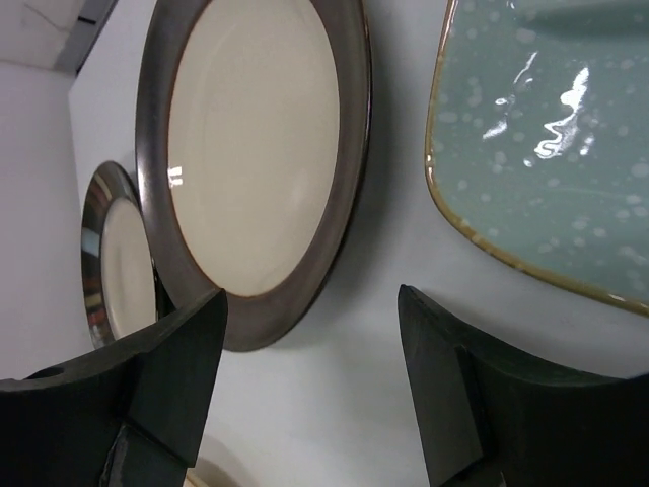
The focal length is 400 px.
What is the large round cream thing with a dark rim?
It is a plate.

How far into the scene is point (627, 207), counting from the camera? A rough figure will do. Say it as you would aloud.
One hundred three millimetres

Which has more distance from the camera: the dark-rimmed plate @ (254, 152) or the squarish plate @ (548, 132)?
The dark-rimmed plate

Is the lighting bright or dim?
The lighting is fairly dim, with a few bright reflections on the glossy surfaces.

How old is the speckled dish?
Can't tell from the photo.

